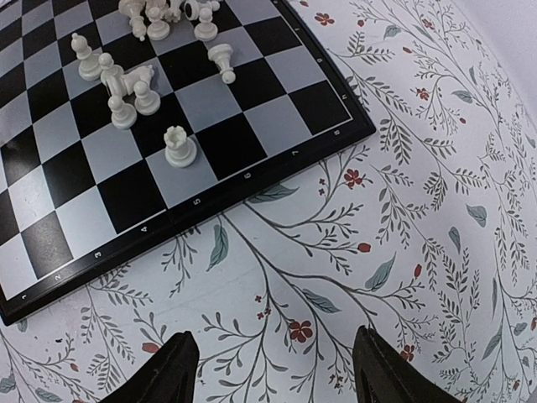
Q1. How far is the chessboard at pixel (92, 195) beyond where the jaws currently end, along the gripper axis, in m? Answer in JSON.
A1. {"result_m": 0.067}

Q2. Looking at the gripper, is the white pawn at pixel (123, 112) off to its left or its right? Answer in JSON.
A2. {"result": "left"}

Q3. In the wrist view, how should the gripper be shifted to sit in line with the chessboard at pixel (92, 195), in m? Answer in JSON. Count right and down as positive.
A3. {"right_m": -0.102, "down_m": -0.029}

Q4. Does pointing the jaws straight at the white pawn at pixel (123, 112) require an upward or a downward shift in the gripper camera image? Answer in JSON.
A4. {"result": "up"}

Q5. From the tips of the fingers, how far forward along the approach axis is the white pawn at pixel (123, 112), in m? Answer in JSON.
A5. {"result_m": 0.089}

